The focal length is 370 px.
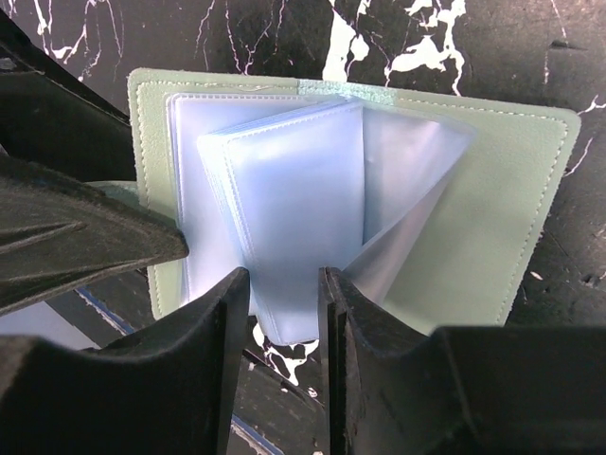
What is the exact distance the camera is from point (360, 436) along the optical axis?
0.075 m

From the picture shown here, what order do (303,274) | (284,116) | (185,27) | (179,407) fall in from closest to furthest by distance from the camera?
(179,407) → (284,116) → (303,274) → (185,27)

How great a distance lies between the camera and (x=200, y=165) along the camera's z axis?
0.130 meters

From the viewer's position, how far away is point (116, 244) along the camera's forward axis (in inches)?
5.20

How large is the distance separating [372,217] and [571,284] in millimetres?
74

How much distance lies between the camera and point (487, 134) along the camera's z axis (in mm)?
125

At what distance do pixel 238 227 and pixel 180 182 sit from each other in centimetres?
2.6

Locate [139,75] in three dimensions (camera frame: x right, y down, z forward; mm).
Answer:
(-51, -49, 116)

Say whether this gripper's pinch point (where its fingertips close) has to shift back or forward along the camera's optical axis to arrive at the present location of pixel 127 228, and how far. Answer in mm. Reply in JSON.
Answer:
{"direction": "back", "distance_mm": 19}

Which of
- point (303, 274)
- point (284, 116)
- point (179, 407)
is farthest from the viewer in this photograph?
point (303, 274)

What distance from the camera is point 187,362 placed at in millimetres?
67

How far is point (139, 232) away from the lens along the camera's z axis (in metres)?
0.132

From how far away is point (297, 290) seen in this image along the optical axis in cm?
15.2

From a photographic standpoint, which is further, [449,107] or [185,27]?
[185,27]

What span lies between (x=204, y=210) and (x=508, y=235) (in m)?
0.110

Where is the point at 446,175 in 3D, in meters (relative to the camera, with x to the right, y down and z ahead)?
(0.050, -0.019, 0.131)

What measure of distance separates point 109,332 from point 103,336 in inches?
0.63

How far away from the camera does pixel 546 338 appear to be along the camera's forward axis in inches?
1.34

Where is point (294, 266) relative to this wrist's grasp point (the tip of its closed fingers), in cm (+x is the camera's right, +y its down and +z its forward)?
(0.4, -0.3, -0.3)

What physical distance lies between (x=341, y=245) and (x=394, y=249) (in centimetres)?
2.1

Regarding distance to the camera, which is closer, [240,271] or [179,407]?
[179,407]

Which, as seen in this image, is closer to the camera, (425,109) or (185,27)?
(425,109)

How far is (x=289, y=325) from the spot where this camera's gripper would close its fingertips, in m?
0.026

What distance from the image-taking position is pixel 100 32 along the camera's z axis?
0.685 ft

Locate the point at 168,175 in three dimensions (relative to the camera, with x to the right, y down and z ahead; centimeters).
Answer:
(-4.8, -1.9, 13.1)

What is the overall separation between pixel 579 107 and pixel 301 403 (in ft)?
0.680

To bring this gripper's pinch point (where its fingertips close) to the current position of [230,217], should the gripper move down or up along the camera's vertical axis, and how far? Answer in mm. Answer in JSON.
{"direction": "up", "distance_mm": 22}
